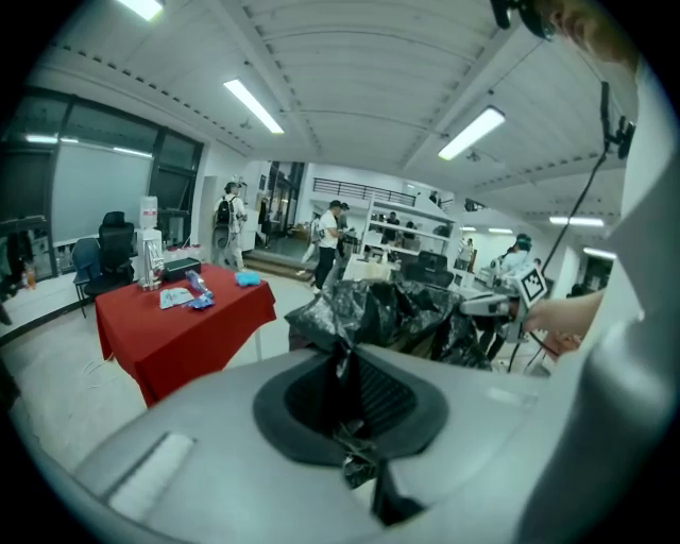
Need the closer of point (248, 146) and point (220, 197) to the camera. point (220, 197)
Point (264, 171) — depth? around 4.32 meters
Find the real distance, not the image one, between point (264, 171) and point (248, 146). around 1.20 meters
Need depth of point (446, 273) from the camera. around 1.46 meters
